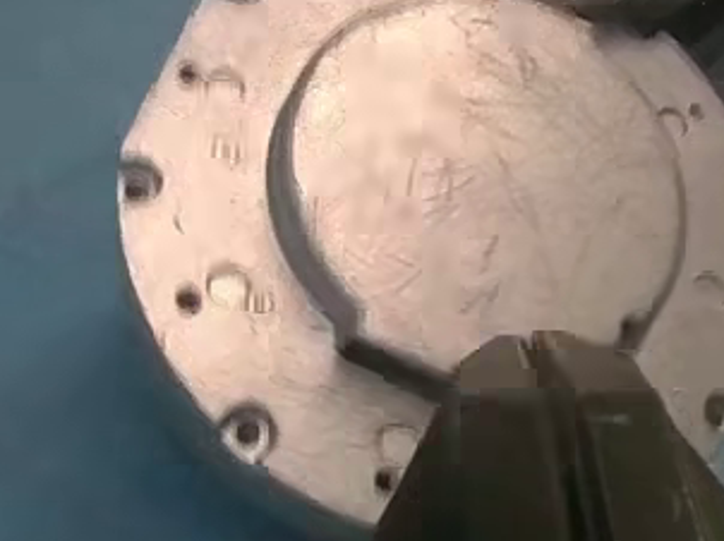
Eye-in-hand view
Q1. camera to the spot at pixel <516, 168> distance pls
Answer in a sentence.
A1. The camera depth at the spot at pixel <516, 168> is 0.126 m.

Q2. distance from camera to the spot at pixel <159, 271>? Answer in a sentence.
A2. The estimated depth of the spot at pixel <159, 271> from the camera is 0.114 m.

Q3. At what distance from the camera does the spot at pixel <77, 149> appear? Answer in a sentence.
A3. Along the camera's viewing axis, the spot at pixel <77, 149> is 0.190 m out.

Q4. Say the depth of the spot at pixel <236, 281>. Answer in a sentence.
A4. Along the camera's viewing axis, the spot at pixel <236, 281> is 0.116 m out.

